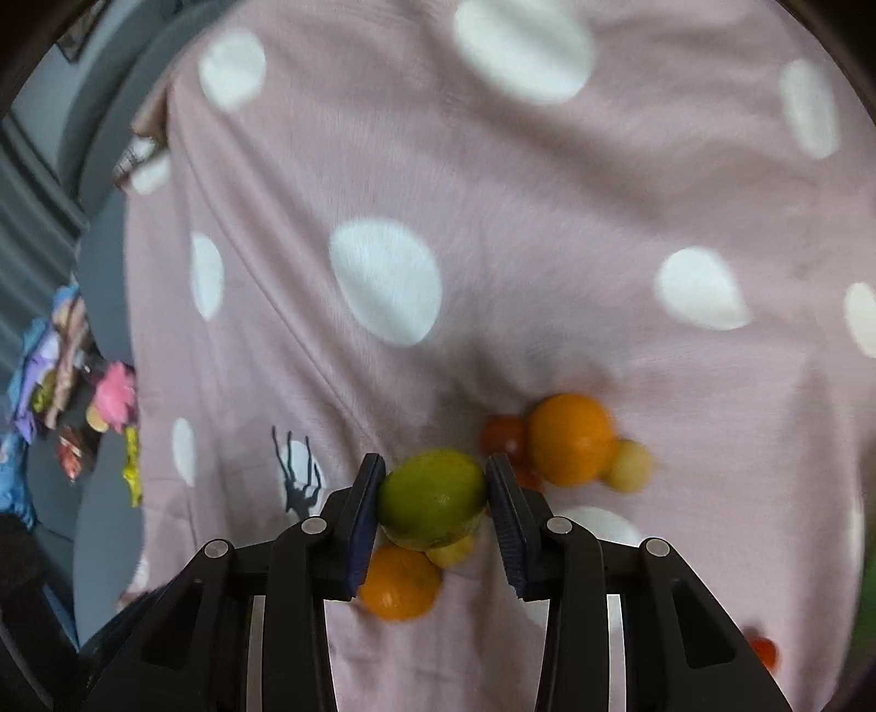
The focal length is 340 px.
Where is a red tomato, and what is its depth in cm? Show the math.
Position in the image: (503, 434)
Edge pixels: (480, 440), (525, 440)
Size in the image = 525 − 480 = 45 px
Real size ≈ 2.5 cm
Depth = focal length × real size / size in the image = 340 × 2.5 / 45 = 18.9 cm
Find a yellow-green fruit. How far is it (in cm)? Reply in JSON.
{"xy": [433, 500], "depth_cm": 9.8}
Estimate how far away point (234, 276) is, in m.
0.235
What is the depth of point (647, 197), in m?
0.163
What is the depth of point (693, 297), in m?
0.160
